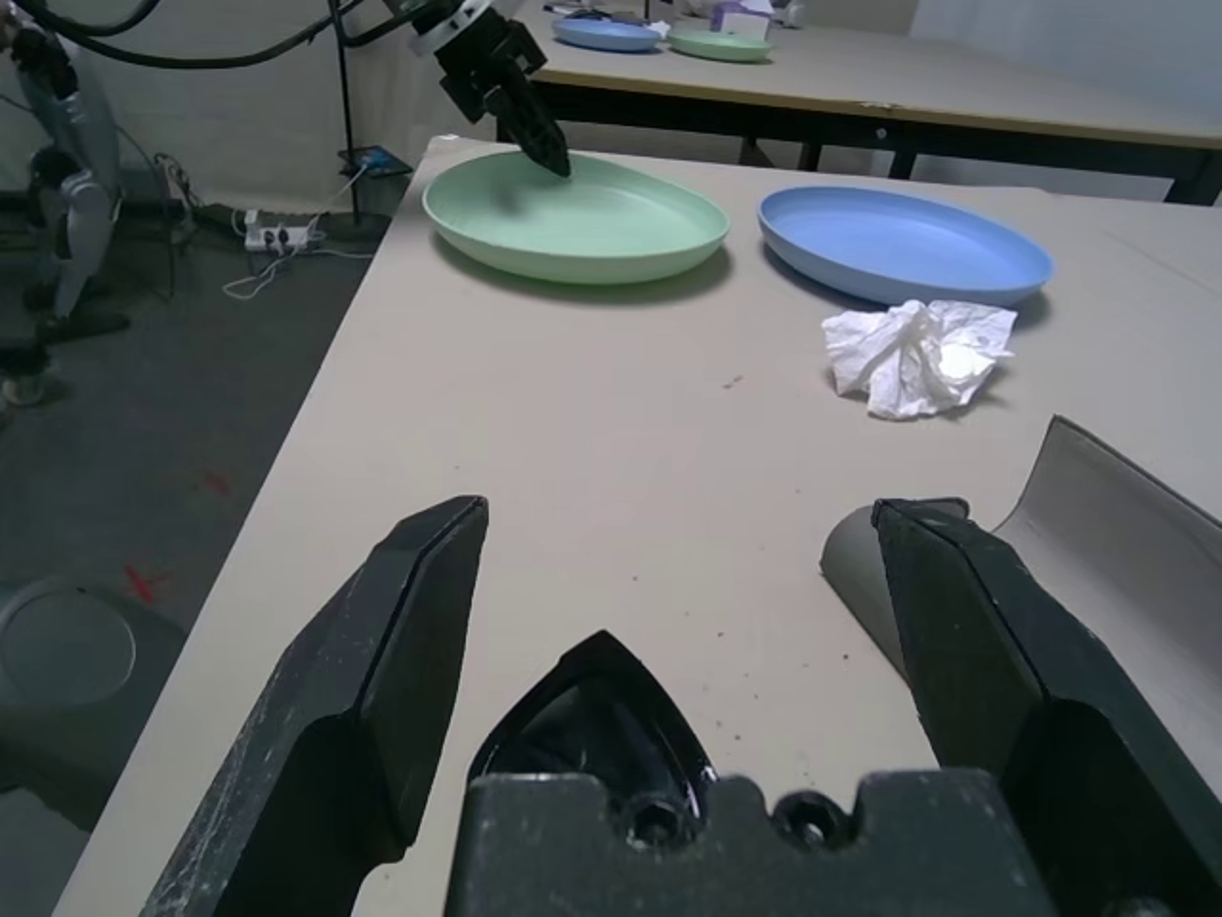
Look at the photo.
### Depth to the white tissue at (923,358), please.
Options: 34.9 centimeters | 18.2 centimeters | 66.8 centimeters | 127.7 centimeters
34.9 centimeters

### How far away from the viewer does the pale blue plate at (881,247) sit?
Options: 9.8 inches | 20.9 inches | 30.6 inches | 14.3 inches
20.9 inches

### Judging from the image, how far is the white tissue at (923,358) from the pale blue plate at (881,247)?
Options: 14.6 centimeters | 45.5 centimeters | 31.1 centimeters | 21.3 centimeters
21.3 centimeters

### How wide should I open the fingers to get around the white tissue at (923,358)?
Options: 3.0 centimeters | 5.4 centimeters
5.4 centimeters

